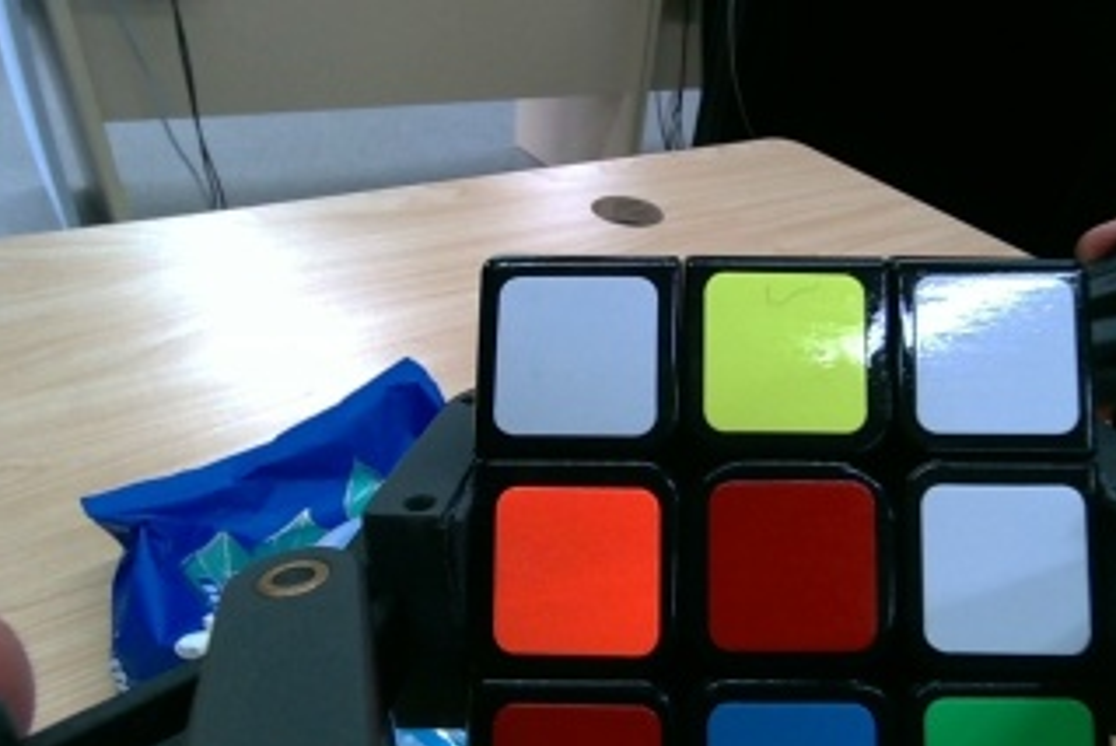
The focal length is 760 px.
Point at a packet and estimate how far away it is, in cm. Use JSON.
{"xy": [264, 509], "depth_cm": 24.0}
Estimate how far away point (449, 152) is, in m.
2.020
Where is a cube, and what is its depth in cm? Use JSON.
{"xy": [788, 558], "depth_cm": 7.4}
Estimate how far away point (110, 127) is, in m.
1.299
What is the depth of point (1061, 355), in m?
0.077
